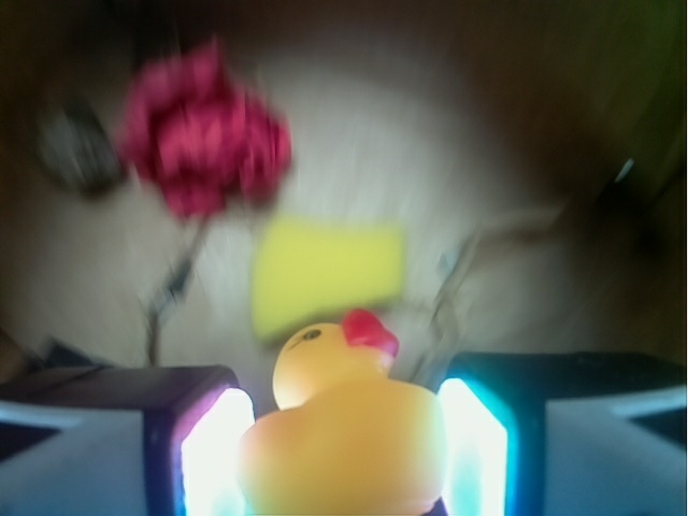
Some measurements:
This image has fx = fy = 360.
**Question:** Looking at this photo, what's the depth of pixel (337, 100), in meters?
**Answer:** about 0.149m

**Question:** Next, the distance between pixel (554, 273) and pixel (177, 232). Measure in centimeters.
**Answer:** about 16.0cm

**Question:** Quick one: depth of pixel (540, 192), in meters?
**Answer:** about 0.147m

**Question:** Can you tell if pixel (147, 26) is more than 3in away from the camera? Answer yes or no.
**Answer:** yes

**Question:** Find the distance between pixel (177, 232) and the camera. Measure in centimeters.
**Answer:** about 15.0cm

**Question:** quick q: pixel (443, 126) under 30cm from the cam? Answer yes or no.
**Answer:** yes

